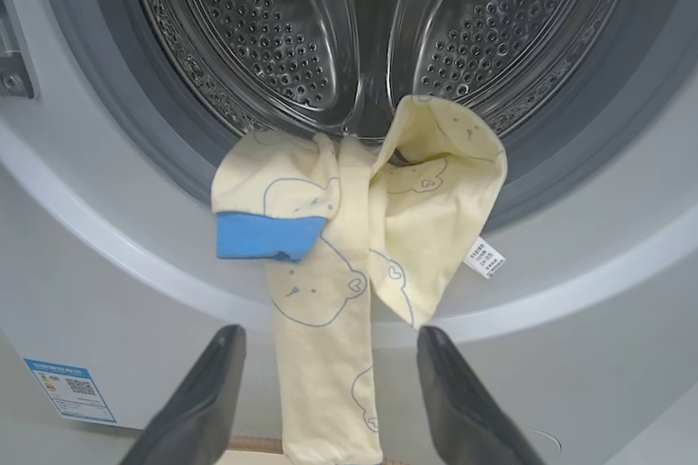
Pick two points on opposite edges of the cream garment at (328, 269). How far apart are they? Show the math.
Physical size: about 14.6 cm
Endpoints: (219, 224), (432, 313)
Apparent size = sqrt((432 - 219)^2 + (313 - 224)^2) = 231 px
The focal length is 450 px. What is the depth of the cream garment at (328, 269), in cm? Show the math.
Distance from the camera = focal length * physical size / apparent size = 450 * 14.6 / 231 = 28.4 cm
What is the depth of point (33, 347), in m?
0.408
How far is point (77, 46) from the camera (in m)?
0.236
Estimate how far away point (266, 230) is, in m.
0.272
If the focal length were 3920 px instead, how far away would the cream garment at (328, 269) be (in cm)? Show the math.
Distance from the camera = focal length * physical size / apparent size = 3920 * 14.6 / 231 = 247.8 cm
